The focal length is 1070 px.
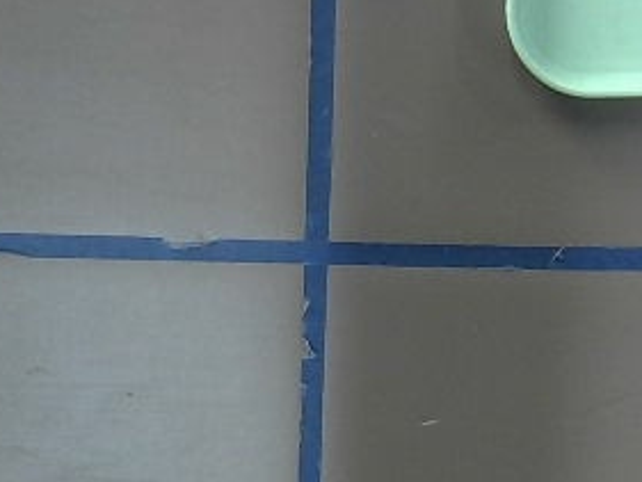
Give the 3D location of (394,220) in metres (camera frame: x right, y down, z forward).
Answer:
(0.030, -0.008, 0.439)

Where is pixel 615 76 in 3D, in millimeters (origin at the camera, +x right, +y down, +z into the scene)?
(115, -64, 425)

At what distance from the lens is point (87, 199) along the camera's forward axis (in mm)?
438

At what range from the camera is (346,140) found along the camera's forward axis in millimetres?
434

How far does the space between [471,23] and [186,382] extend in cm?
18.7

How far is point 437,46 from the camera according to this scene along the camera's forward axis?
0.428m

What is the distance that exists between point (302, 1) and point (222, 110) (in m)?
0.053

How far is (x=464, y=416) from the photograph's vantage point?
0.452m

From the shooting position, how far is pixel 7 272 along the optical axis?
0.442 meters

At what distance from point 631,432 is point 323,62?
0.666 ft

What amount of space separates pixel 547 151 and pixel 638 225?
0.160 feet

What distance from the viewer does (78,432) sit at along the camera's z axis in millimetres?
453

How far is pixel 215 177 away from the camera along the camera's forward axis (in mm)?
436

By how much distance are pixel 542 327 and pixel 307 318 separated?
0.098 metres

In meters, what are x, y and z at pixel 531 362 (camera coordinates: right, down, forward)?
(0.088, 0.051, 0.448)

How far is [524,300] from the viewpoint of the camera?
444 millimetres

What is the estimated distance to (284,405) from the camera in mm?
451
